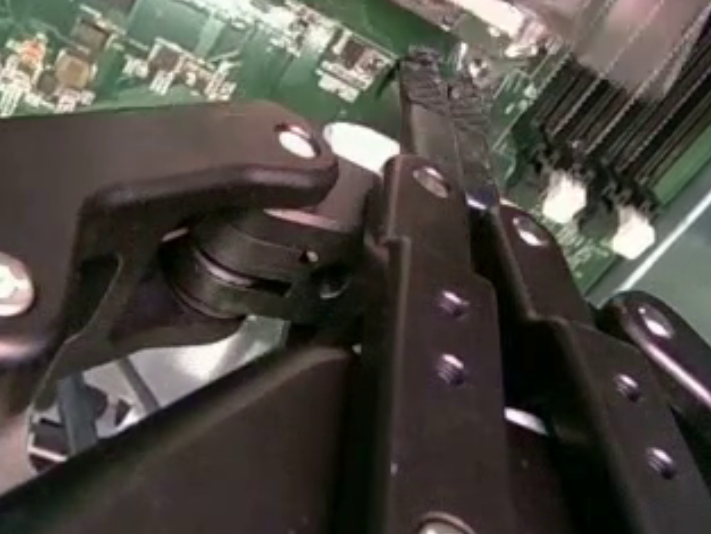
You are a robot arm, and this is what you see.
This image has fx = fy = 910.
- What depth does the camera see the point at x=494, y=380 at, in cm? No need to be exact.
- 9 cm
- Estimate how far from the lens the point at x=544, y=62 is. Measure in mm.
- 197 mm
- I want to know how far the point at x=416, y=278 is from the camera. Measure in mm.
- 96 mm
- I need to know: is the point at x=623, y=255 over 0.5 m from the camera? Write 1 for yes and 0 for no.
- 0
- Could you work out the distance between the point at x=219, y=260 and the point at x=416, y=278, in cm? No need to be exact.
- 3 cm
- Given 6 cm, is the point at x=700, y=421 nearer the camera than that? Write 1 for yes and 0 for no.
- 0
